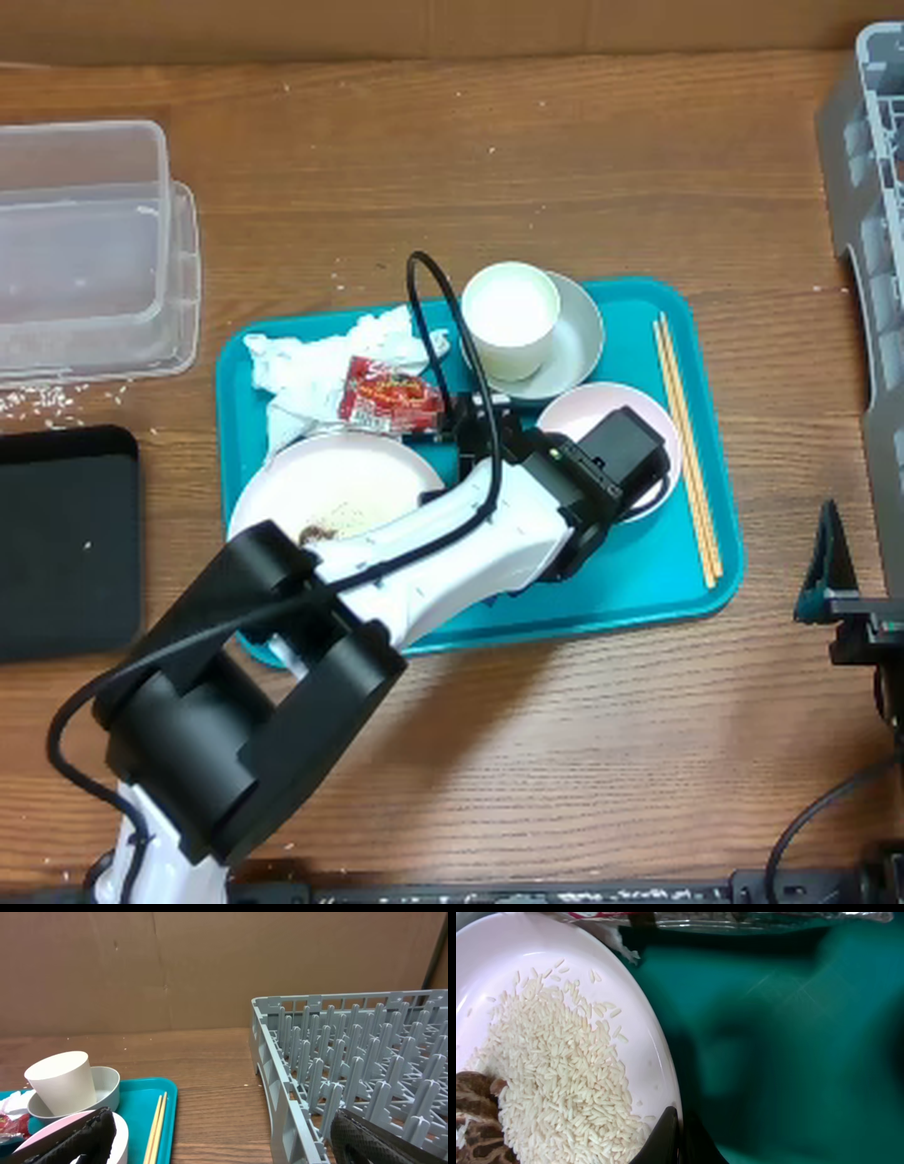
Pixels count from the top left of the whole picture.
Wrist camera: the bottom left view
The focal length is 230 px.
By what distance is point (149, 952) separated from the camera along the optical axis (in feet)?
1.796

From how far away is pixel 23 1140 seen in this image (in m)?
0.307

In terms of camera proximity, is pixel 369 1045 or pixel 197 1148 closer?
pixel 197 1148

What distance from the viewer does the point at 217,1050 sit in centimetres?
52.0

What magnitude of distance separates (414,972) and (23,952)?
0.976 metres

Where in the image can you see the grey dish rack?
[350, 1052]

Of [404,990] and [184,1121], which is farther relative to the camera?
[404,990]

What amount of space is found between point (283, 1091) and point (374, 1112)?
125 mm

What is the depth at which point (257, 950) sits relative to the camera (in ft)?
1.798

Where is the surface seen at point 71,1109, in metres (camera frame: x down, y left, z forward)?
(0.102, 0.212, 0.316)

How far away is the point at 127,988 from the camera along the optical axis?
585mm

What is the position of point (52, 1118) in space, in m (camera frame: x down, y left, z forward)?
(0.104, 0.214, 0.285)

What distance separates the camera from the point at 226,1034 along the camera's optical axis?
1.969 ft

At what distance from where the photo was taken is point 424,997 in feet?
1.734

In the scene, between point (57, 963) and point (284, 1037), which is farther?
point (57, 963)

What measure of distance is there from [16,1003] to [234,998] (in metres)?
0.584

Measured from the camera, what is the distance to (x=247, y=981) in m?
0.581

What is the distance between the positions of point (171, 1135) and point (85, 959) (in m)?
0.494
